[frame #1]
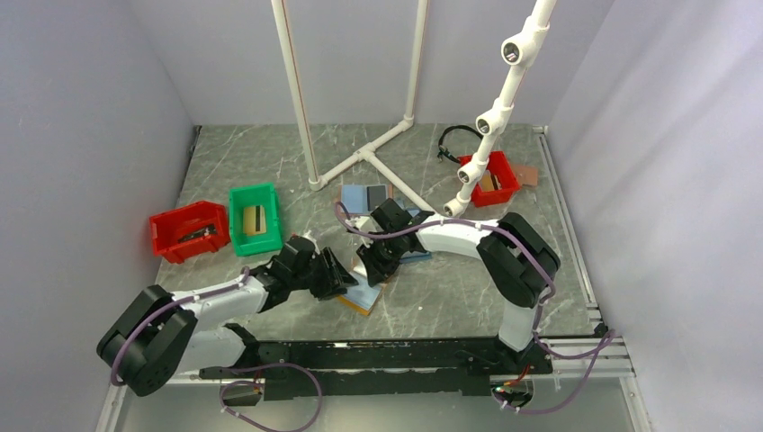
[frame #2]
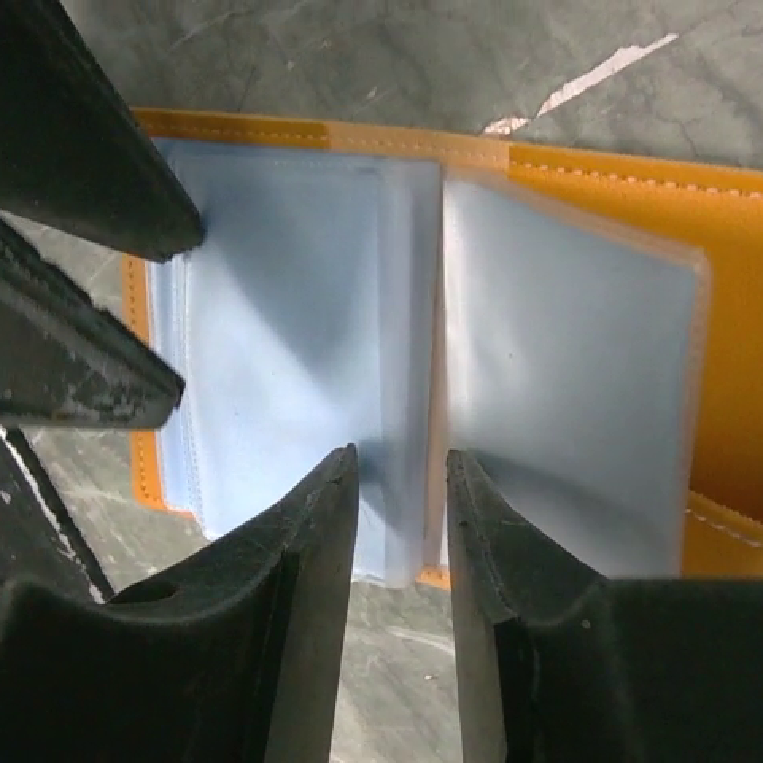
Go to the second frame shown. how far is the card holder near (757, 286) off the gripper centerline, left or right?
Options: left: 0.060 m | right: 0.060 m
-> right: 0.060 m
